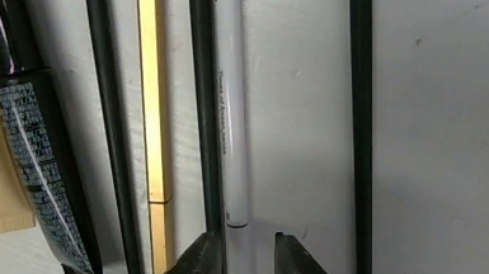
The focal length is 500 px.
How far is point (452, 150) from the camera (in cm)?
15.0
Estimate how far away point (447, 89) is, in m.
0.145
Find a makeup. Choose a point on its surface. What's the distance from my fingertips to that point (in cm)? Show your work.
Where the fingertips would meet: pixel (245, 244), depth ≈ 14.9 cm
Makeup: pixel (28, 103), depth ≈ 14.3 cm
Forward = object depth - fingertip depth = 14.3 - 14.9 = -0.6 cm
Right of the fingertips ≈ -6.3 cm
Down from the fingertips ≈ -4.1 cm
Straight-line distance = √(forward² + right² + down²) = √((-0.6)² + (-6.3)² + (-4.1)²) = 7.5 cm
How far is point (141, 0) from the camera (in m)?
0.143
